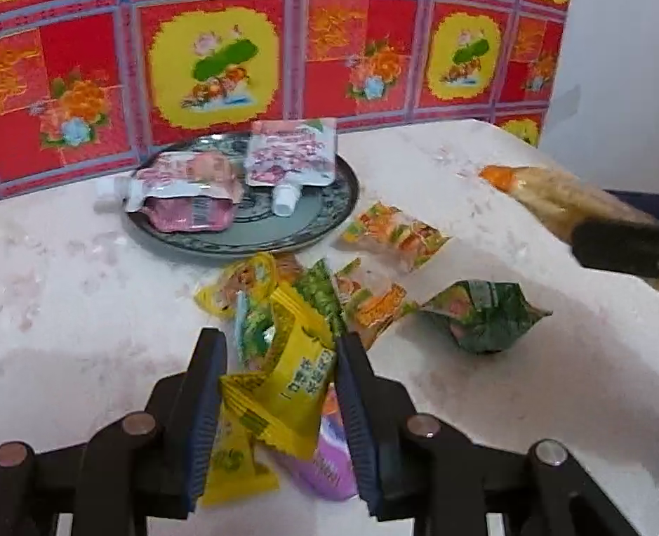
<question>How far off is the small yellow candy at (293, 384) from whoever took this picture?</question>
<answer>10.8 cm.</answer>
<question>From the camera's viewpoint, is point (283, 303) closer in than point (216, 481)? (Y/N)</question>
<answer>Y.</answer>
<question>need distance the small yellow candy at (293, 384) to point (122, 345)</question>
<answer>14.3 cm.</answer>
<question>How far does point (302, 273) lie from the point of view of this shot?</question>
<answer>24.2 cm.</answer>
<question>Distance of point (311, 9) from camera < 20 cm? (Y/N)</question>
<answer>N.</answer>
<question>does the camera sit more than 16 cm from point (271, 181)
(Y/N)</question>
<answer>Y.</answer>
<question>Report the depth value at point (392, 29).</question>
<answer>38.1 cm.</answer>
